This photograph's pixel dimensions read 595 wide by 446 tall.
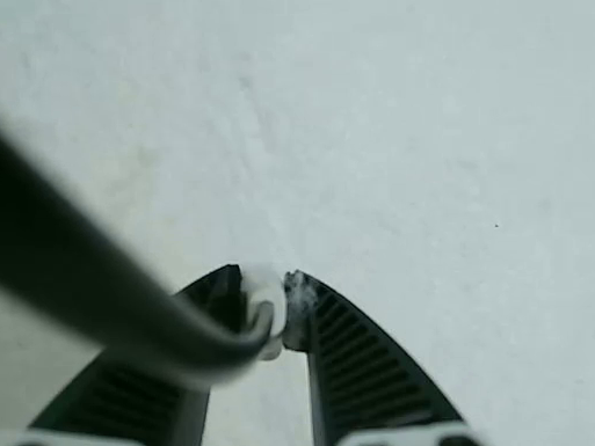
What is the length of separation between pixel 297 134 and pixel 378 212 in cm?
4.7

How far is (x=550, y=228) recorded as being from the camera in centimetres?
23.0

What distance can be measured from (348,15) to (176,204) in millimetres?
117

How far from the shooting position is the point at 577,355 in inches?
8.63

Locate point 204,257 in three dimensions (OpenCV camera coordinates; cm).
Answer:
(-3.7, 1.4, 20.7)

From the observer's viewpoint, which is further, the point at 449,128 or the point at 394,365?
the point at 449,128

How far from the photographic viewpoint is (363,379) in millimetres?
96

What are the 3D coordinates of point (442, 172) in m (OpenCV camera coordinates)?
(0.062, -0.022, 0.229)

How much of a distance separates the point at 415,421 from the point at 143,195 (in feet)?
0.505

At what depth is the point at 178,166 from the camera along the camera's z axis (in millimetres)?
214

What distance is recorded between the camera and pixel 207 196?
0.213 meters

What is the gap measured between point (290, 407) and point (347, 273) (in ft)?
0.182

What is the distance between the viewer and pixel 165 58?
0.733ft

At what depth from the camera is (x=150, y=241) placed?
20.6 cm

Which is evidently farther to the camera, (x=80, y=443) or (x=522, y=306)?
(x=522, y=306)

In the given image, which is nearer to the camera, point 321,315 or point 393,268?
point 321,315

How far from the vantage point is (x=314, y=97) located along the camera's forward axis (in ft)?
0.751

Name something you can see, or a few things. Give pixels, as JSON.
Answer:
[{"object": "small white plug", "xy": [274, 307]}, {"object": "black cord", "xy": [34, 253]}]
